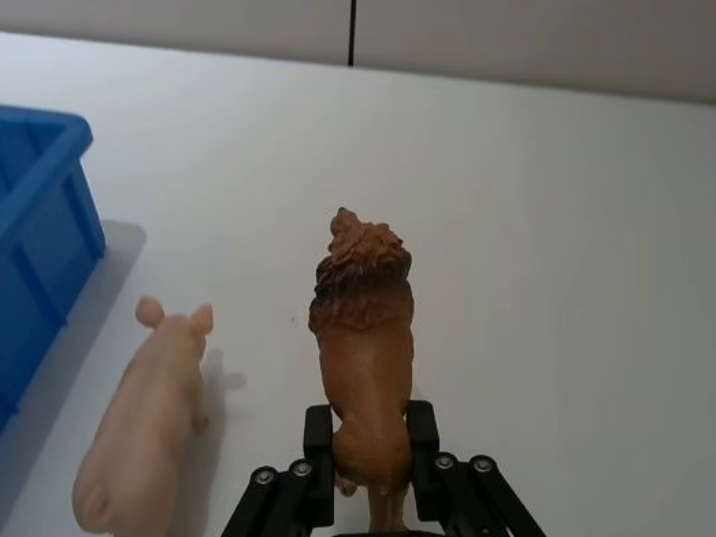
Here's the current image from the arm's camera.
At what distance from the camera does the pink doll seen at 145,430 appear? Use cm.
16.6 cm

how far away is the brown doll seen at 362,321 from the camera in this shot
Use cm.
16.2 cm

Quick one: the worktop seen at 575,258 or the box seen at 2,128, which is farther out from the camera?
The worktop

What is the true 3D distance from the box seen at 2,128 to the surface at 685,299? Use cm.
35.3 cm

